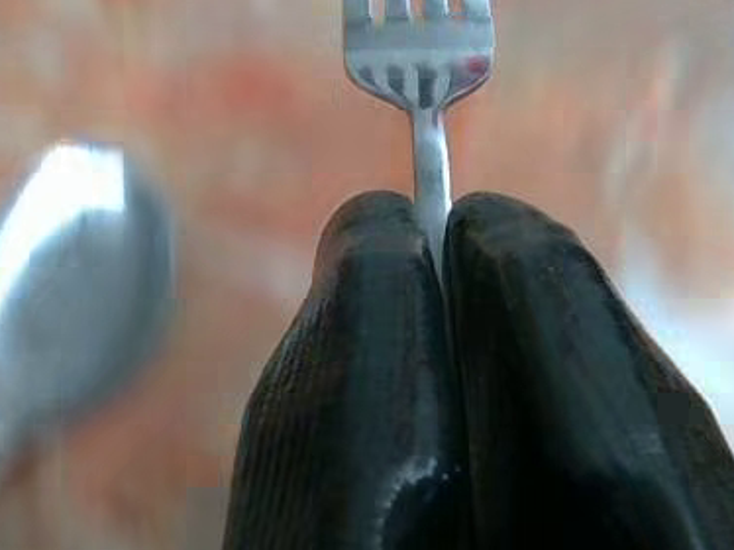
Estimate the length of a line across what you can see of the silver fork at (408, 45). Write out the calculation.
True span ≈ 2.3 cm
Endpoints: (344, 45), (493, 45)
Span in pixels = 493 − 344 = 149 px
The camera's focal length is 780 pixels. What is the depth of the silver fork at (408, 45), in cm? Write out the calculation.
Depth = focal length × true span ÷ span in pixels = 780 × 2.3 ÷ 149 = 12.0 cm
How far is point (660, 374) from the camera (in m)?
0.06
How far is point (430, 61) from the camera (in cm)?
11.9
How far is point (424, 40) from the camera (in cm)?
12.1
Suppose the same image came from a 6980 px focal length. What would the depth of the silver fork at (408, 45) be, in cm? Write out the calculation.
Depth = focal length × true span ÷ span in pixels = 6980 × 2.3 ÷ 149 = 107.7 cm
